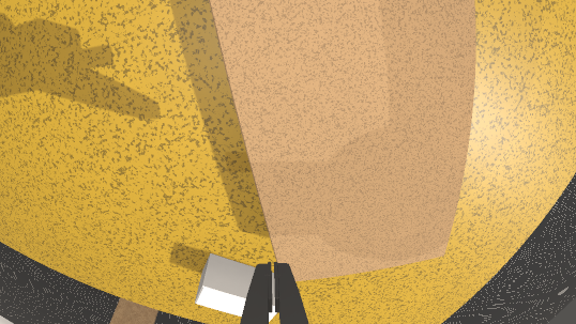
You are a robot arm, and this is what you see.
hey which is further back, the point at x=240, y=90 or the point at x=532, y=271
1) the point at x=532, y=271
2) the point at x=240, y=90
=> 1
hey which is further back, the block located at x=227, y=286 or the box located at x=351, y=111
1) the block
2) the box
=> 1
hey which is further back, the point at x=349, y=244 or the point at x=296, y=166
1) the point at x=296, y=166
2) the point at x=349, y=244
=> 2
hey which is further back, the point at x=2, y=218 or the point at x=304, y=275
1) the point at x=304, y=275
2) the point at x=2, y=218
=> 2
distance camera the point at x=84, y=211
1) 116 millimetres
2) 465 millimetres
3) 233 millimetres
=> 3
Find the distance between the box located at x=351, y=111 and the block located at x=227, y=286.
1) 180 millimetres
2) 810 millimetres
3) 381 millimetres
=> 1
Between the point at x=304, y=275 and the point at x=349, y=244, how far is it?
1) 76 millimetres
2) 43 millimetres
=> 2
